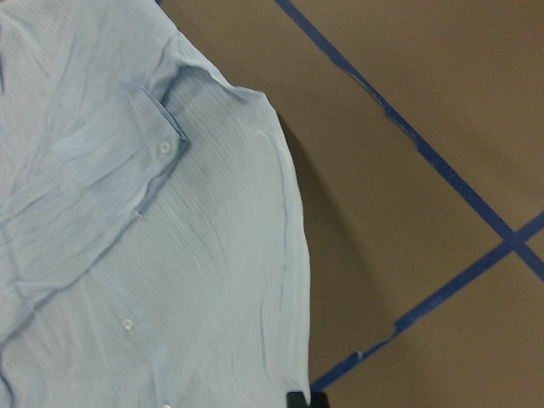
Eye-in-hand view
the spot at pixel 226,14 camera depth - 14.5 inches.
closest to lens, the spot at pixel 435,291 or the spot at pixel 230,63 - The spot at pixel 435,291.
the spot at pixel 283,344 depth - 10.6 inches.
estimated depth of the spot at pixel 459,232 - 12.2 inches.
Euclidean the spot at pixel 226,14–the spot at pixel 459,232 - 11.1 inches.
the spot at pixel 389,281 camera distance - 12.9 inches.
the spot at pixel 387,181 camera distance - 12.8 inches.
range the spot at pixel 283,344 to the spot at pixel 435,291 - 5.4 inches.
